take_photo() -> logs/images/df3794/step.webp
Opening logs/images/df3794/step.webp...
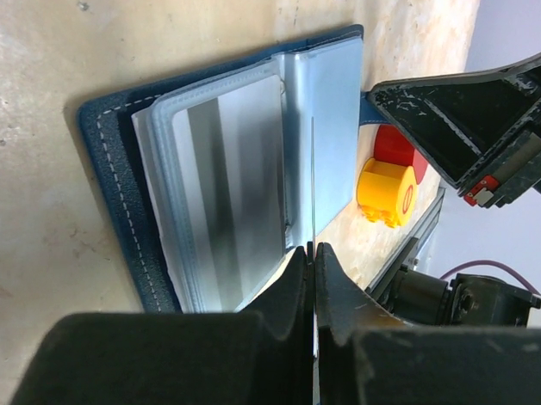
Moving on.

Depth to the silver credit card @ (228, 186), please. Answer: approx. 13.1 cm
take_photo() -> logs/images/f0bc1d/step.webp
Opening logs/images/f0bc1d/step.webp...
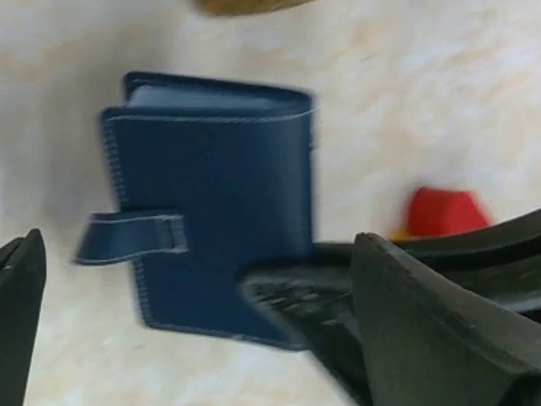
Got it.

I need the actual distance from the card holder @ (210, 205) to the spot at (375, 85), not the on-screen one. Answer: approx. 21.4 cm
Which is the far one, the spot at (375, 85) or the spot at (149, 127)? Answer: the spot at (375, 85)
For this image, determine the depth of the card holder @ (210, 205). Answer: approx. 22.8 cm
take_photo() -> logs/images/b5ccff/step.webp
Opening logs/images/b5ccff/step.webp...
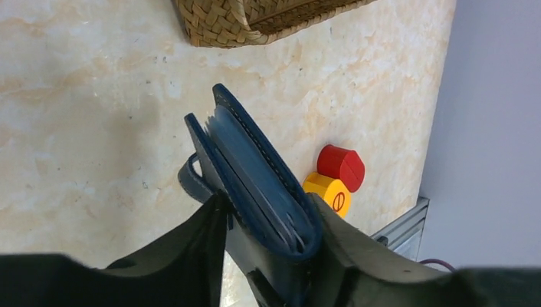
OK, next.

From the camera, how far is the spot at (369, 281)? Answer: approx. 5.3 cm
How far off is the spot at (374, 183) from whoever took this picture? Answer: approx. 51.0 cm
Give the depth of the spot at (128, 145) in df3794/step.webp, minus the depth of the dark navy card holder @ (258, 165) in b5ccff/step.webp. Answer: -2.7 cm
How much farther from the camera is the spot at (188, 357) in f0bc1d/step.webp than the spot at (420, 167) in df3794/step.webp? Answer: 4.8 cm
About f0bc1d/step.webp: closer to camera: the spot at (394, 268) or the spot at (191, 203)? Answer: the spot at (394, 268)
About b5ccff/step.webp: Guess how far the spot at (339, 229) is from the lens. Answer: approx. 9.8 cm
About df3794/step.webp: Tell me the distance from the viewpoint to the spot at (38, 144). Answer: approx. 8.9 cm
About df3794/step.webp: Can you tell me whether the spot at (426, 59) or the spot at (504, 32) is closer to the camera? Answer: the spot at (426, 59)
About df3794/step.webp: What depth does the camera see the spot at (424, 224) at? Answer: approx. 58.1 cm
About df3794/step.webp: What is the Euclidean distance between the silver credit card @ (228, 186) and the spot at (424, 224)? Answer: approx. 52.5 cm
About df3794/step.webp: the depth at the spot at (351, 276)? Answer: approx. 31.9 cm
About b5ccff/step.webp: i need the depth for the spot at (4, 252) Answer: approx. 17.9 cm
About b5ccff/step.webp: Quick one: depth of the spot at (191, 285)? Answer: approx. 7.2 cm
